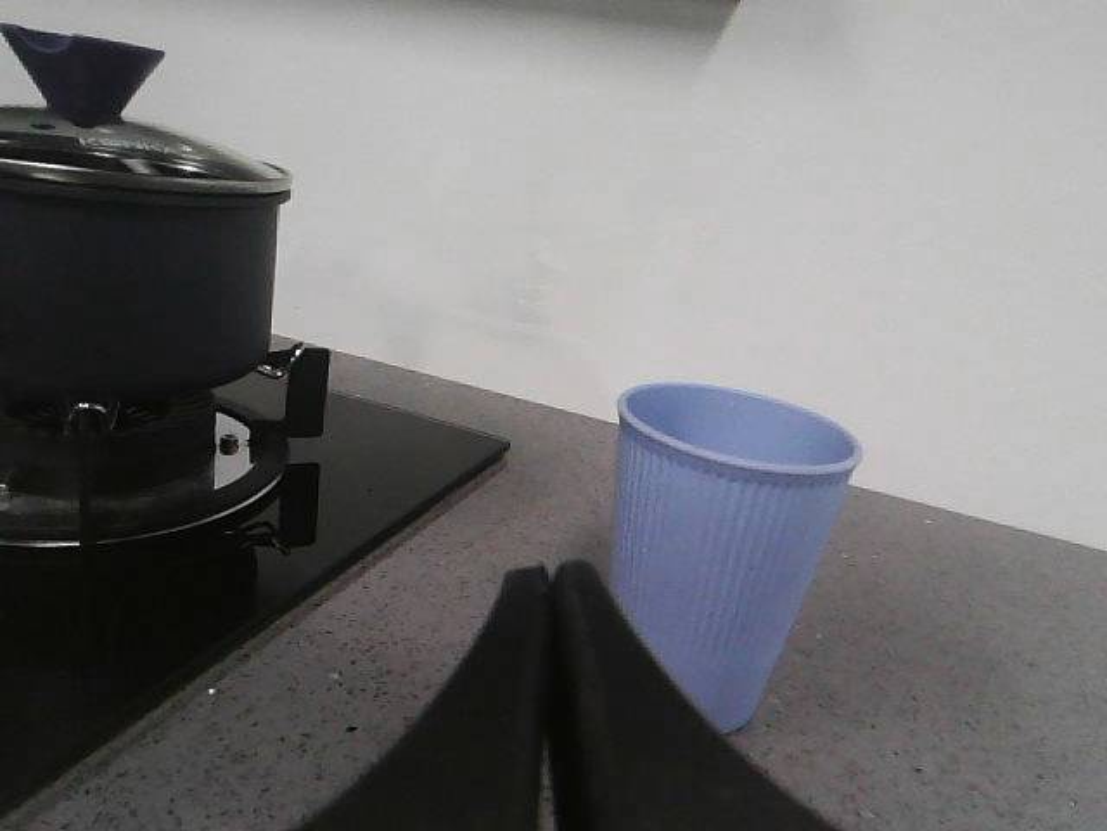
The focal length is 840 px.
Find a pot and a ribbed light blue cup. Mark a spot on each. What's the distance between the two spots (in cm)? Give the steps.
Pot: at (140, 225), depth ≈ 31.9 cm
Ribbed light blue cup: at (732, 475), depth ≈ 25.5 cm
Difference across the image ≈ 22.6 cm
Depth difference = 31.9 - 25.5 = 6.4 cm
Straight-line distance = sqrt(difference across the image^2 + depth difference^2) = sqrt(22.6^2 + 6.4^2) = 23.5 cm
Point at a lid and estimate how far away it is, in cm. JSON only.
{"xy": [71, 142], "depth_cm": 32.8}
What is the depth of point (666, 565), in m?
0.276
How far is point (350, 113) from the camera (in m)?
0.625
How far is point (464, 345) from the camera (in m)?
0.640
